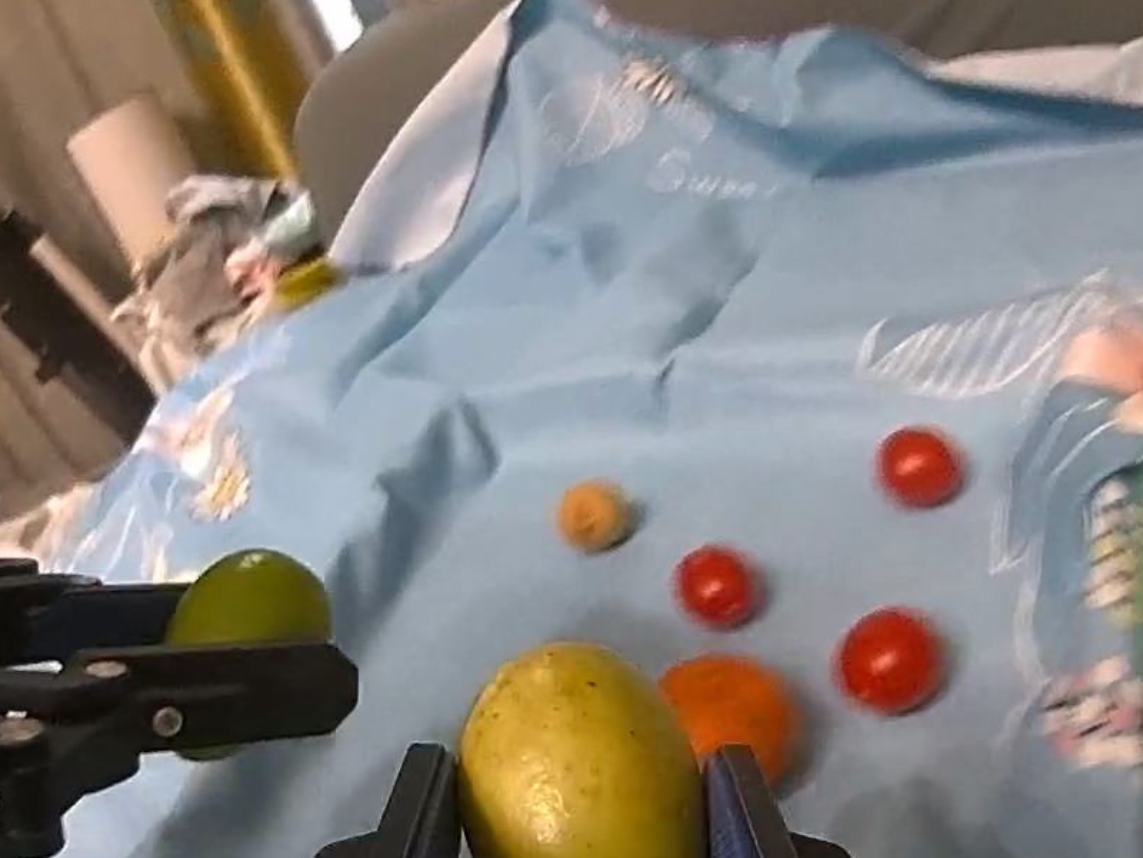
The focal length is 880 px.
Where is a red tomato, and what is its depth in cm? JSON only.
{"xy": [892, 655], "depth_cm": 22.2}
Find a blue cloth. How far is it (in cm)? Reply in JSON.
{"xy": [710, 268], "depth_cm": 45.0}
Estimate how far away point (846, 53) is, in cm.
47.5
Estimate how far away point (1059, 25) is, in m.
0.43
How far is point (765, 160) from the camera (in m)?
0.55
